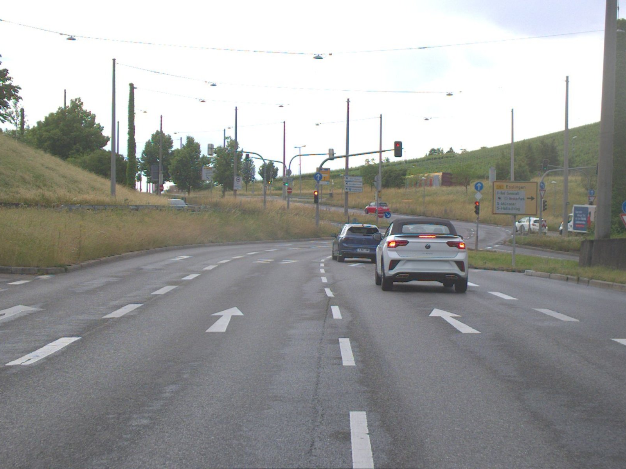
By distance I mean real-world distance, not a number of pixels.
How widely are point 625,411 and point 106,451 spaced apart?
4.06 metres

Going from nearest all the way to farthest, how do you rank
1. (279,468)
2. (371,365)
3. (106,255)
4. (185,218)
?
(279,468), (371,365), (106,255), (185,218)

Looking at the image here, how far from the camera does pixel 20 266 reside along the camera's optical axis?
31952 millimetres

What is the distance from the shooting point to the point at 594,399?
1071 centimetres

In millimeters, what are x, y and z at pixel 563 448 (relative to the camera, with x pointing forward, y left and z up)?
(8507, -1589, -1345)

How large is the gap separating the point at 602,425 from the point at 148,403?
135 inches

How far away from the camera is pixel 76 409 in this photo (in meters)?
10.00

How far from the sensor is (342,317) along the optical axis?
1899 cm

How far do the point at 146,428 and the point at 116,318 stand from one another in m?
9.50

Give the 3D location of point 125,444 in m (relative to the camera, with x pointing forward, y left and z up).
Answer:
(8.47, 1.18, -1.32)

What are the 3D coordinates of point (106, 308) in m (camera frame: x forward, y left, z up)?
(20.10, 3.10, -1.11)

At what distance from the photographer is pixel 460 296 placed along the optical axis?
24.8m

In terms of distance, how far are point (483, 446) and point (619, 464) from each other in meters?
0.96

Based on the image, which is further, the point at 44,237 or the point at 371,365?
the point at 44,237

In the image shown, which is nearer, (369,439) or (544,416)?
(369,439)

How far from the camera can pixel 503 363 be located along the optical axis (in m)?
13.3

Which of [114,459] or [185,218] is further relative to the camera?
[185,218]

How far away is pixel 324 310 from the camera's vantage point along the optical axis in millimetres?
20355

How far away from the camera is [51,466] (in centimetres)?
781

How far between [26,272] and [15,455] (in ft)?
74.0

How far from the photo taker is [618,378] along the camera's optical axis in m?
12.1

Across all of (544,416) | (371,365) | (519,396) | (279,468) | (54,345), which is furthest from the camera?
(54,345)

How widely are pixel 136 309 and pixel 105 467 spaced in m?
12.6
